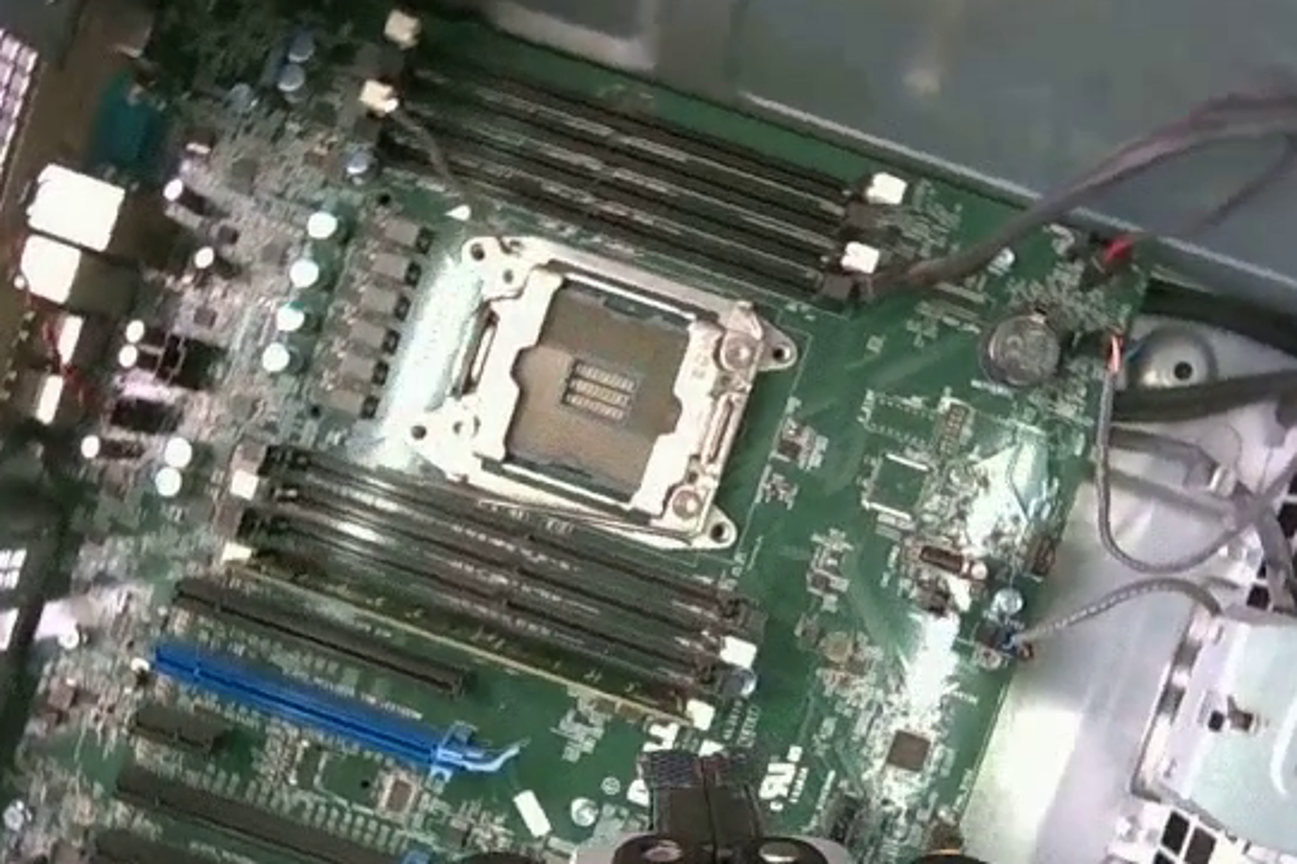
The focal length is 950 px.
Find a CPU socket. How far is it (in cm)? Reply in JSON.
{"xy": [601, 388], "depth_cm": 27.9}
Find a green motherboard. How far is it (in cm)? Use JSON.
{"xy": [869, 520], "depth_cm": 28.1}
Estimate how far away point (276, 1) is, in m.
0.281
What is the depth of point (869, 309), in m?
0.280
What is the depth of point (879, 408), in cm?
28.0
